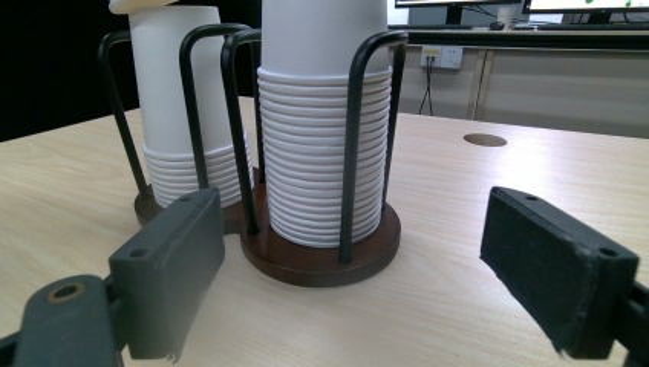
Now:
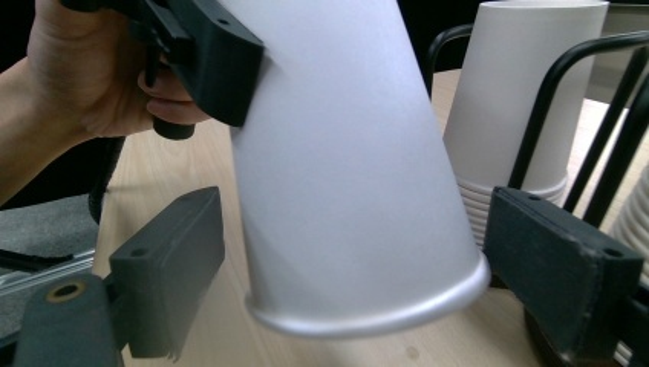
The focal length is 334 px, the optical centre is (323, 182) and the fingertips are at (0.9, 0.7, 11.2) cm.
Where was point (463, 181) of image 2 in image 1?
[159, 154]
